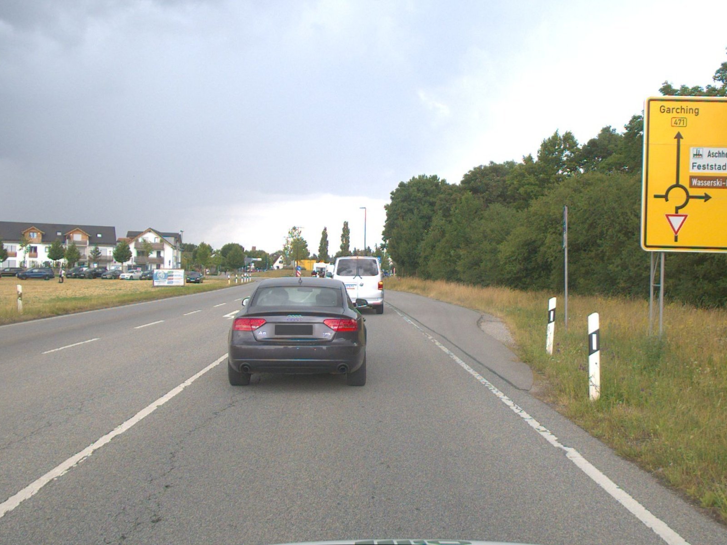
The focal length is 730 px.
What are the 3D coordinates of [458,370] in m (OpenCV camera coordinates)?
(1.46, 1.44, 11.29)

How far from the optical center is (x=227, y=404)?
8340 mm

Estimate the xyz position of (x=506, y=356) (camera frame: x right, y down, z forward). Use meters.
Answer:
(2.60, 1.46, 13.31)

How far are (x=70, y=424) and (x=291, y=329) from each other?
265cm

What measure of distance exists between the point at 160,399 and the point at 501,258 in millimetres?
38934

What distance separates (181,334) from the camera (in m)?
17.5

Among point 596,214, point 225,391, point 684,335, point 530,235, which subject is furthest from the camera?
point 530,235

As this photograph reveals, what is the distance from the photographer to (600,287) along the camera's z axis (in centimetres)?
3486

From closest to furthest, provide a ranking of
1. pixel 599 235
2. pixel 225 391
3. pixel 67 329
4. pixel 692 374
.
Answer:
pixel 225 391
pixel 692 374
pixel 67 329
pixel 599 235

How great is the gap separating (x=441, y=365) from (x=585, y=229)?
23.7 metres

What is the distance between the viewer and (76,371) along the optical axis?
11107 mm

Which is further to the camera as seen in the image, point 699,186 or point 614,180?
point 614,180

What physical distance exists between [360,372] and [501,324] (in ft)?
46.2

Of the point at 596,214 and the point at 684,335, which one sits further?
the point at 596,214

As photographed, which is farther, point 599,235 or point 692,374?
point 599,235

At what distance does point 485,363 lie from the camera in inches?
480

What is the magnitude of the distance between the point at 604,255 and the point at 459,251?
801 inches

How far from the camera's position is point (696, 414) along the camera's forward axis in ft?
24.9

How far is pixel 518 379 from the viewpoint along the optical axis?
10.4 m

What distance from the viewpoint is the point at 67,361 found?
40.4 ft

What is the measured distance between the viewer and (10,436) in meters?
6.82

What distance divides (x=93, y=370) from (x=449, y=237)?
5140 centimetres

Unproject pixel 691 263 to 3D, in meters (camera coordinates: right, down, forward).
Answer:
(11.78, -0.32, 26.19)
